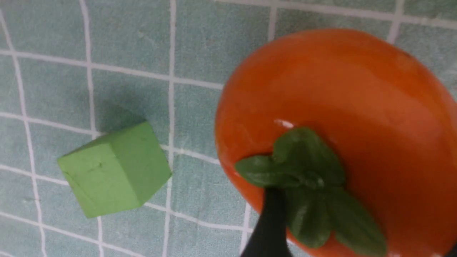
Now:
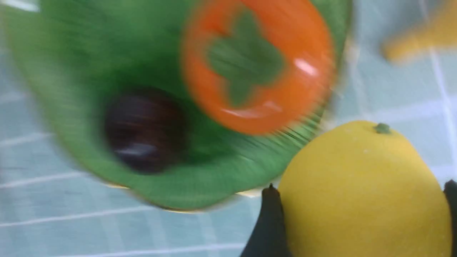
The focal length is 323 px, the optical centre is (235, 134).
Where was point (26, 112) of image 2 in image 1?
out of view
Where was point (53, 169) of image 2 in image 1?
out of view
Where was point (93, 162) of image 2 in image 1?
out of view
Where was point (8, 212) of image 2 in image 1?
out of view
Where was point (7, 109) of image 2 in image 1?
out of view
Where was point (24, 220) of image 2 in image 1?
out of view
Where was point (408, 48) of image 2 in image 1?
out of view
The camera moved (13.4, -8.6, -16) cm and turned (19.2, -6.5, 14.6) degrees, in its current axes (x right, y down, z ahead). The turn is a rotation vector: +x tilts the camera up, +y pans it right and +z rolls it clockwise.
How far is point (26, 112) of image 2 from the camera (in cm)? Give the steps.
In image 1: out of view, so can't triangulate
Estimated depth ≈ 33.4 cm
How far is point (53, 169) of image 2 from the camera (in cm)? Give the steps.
In image 1: out of view, so can't triangulate
Estimated depth ≈ 33.6 cm
